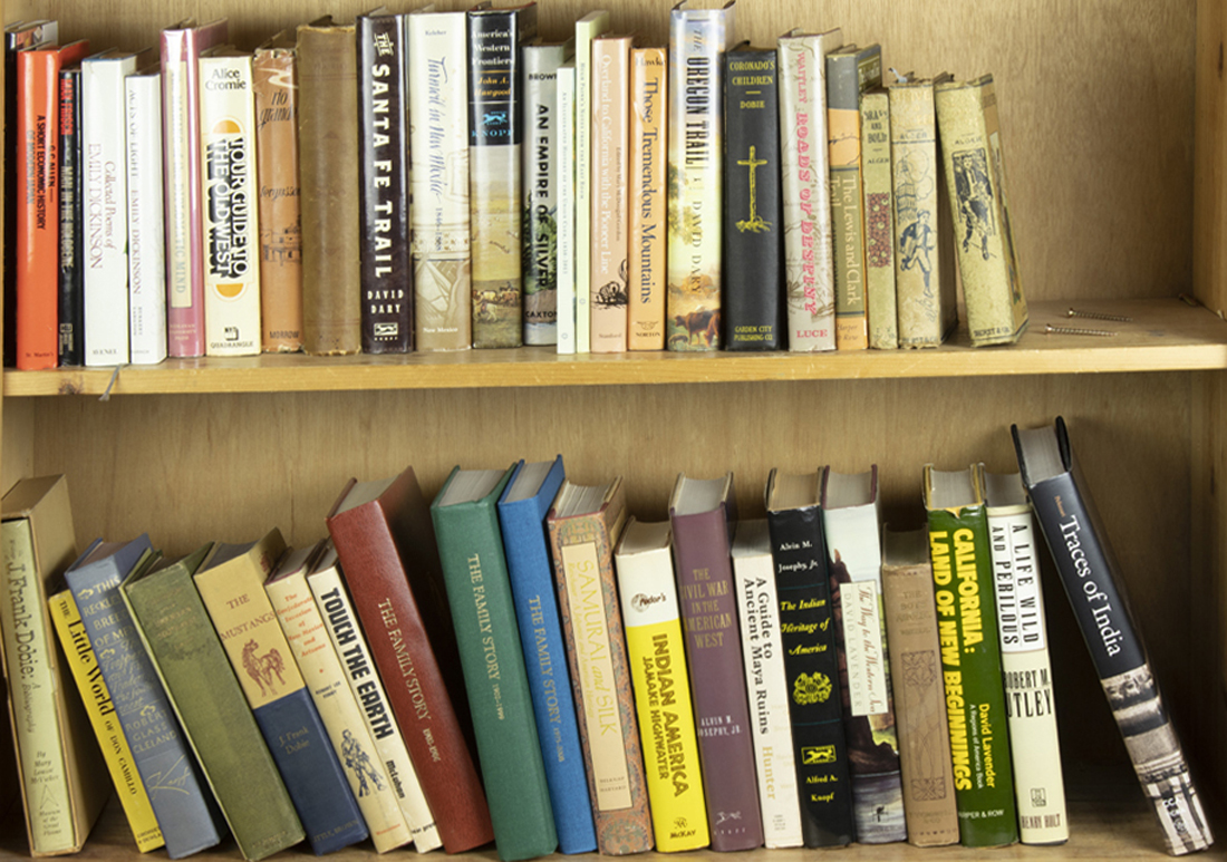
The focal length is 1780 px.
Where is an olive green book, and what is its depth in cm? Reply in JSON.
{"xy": [972, 655], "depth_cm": 119.7}
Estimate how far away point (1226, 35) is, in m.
1.183
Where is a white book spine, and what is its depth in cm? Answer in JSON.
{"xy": [230, 206], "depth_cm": 120.4}
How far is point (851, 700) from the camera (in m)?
1.211
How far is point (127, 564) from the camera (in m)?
1.228
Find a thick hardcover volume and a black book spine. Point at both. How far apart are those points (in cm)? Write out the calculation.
Thick hardcover volume: pixel (547, 650), depth: about 120.4 cm
Black book spine: pixel (811, 675), depth: about 120.5 cm
Difference in the image plane: about 18.0 cm
Depth difference = 120.5 - 120.4 = 0.1 cm
Total distance = sqrt(difference in the image plane^2 + depth difference^2) = sqrt(18.0^2 + 0.1^2) = 18.0 cm
